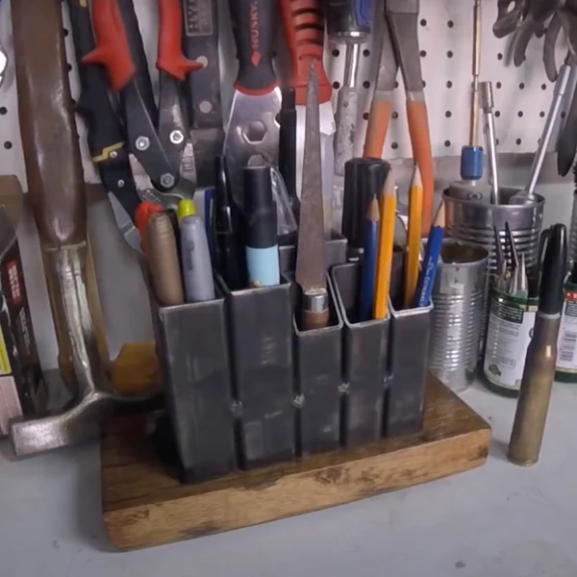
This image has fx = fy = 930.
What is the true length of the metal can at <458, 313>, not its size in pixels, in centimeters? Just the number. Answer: 10.0
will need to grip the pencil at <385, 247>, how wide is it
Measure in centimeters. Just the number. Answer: 0.8
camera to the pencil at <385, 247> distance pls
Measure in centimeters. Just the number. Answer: 51.3
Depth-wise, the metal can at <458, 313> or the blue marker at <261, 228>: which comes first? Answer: blue marker
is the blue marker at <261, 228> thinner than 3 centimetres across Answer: Yep
